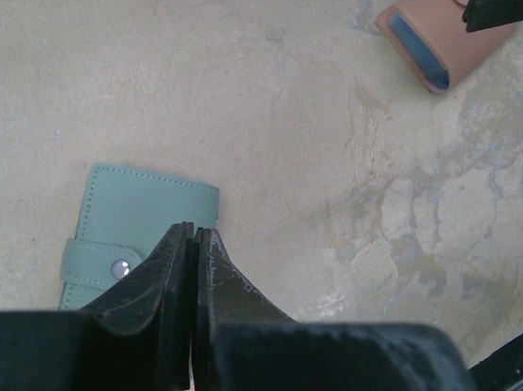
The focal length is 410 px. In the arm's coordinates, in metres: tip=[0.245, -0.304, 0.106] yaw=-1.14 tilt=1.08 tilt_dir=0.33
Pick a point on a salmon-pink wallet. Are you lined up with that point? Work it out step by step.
Salmon-pink wallet: pixel (441, 51)
Where the gripper would land if lowered vertically: (170, 246)
Error right in the image ≈ 0.176 m
Error up in the image ≈ 0.132 m
Image right, in the arm's axes = (cos(yaw), sin(yaw)) = (cos(-1.14), sin(-1.14)) = (0.418, -0.909)
Image up, in the arm's axes = (-sin(yaw), cos(yaw)) = (0.909, 0.418)
Move = error right * image right + error up * image up = 0.176 * (0.418, -0.909) + 0.132 * (0.909, 0.418) = (0.194, -0.105) m
Target = tip + move = (0.245, -0.304) + (0.194, -0.105) = (0.439, -0.409) m
Distance to move = sqrt(0.194^2 + (-0.105)^2) = 0.221 m
Lined up (within 0.02 m)? 0.221 >= 0.02, so no
